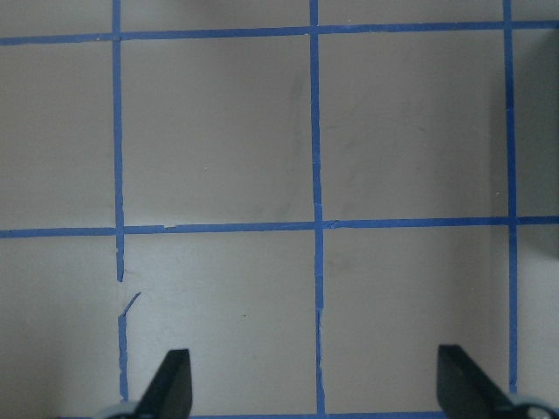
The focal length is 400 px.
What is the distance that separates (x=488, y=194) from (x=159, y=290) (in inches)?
16.74

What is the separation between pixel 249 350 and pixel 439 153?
340 mm

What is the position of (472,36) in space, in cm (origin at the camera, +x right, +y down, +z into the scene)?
(23.1, -20.9, 49.3)

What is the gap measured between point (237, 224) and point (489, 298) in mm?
326

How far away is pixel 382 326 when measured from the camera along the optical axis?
0.50m

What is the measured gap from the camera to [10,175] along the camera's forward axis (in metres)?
0.50

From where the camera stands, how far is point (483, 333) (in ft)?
1.64

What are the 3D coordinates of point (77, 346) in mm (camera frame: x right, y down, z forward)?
(-261, 175, 506)

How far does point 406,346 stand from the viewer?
1.648 ft

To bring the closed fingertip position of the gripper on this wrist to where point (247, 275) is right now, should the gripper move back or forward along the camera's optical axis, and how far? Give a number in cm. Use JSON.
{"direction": "forward", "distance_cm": 34.3}

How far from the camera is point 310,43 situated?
49.5 cm

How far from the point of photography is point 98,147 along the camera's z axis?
500 millimetres

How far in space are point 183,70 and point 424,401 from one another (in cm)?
50.9

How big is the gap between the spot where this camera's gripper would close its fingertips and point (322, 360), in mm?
370

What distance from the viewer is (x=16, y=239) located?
50.3cm

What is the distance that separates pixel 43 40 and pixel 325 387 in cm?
55.6

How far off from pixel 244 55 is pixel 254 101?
5.8cm

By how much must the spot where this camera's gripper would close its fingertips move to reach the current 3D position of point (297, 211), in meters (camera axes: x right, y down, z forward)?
(0.005, -0.054, 0.341)

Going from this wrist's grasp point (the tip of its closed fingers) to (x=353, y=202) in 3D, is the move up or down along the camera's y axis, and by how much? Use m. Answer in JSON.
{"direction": "up", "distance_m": 0.065}

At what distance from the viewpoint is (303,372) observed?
0.50m

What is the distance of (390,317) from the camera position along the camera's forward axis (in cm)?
50.2

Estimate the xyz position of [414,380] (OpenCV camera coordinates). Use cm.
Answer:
(16.2, 21.7, 50.3)
